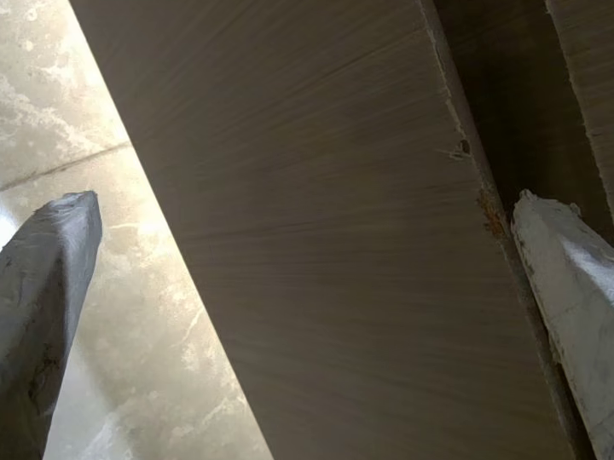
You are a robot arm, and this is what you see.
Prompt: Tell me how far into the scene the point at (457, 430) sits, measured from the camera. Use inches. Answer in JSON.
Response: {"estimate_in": 9.0}

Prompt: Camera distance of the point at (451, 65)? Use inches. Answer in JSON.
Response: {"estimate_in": 6.3}

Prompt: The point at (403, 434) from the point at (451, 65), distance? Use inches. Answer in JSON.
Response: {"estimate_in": 6.9}

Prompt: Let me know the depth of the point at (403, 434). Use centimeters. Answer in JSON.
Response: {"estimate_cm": 26.1}

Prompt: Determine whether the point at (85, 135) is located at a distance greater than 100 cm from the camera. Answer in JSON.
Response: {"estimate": false}

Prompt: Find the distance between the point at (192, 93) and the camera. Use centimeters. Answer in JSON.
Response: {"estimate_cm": 27.2}

